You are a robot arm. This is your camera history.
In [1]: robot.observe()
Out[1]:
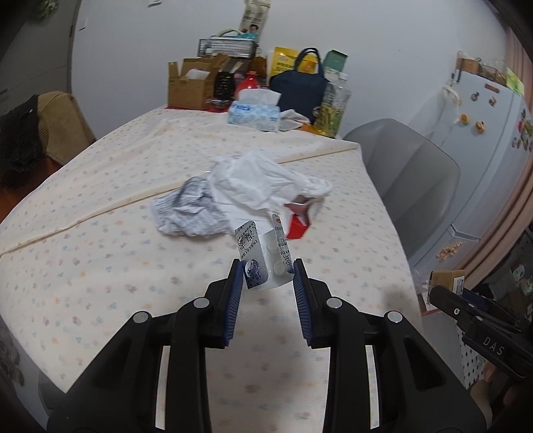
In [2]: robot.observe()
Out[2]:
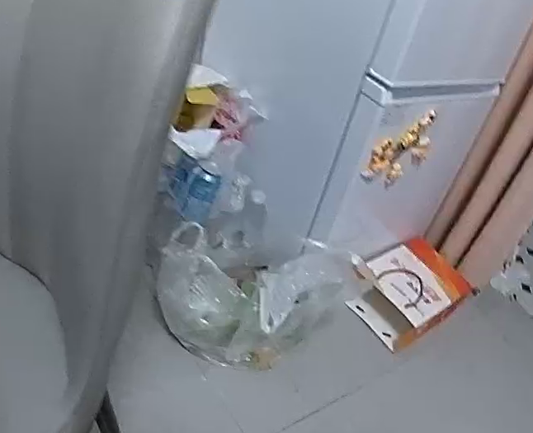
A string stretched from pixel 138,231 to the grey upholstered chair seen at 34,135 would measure 191 mm.
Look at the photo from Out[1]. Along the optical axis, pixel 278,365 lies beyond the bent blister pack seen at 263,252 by 23 mm.
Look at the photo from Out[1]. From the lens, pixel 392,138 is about 613 mm away.
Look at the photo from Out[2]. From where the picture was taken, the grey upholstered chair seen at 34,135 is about 466 mm away.
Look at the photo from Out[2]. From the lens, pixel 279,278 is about 918 mm away.
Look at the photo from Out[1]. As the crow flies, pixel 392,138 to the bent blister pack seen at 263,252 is 743 mm.
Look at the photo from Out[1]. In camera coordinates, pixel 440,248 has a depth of 806 mm.
